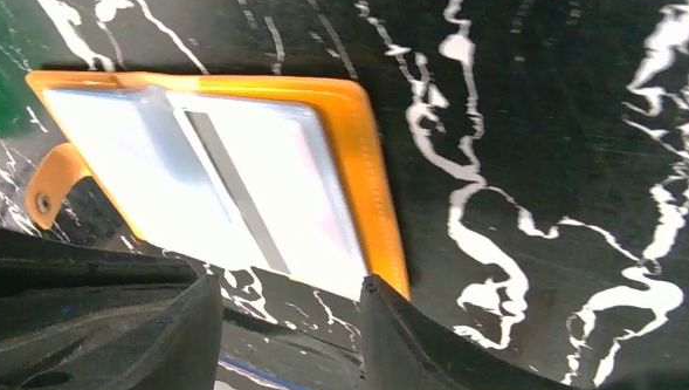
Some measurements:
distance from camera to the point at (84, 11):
16.7 centimetres
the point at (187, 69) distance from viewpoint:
16.6 centimetres
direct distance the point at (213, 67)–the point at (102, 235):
20.2 centimetres
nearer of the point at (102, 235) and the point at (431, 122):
the point at (431, 122)
